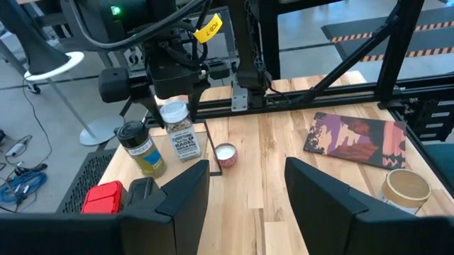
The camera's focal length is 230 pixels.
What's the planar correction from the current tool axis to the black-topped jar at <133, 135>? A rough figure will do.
left by 16 cm, then down by 7 cm
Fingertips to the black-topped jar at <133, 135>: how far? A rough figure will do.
approx. 28 cm
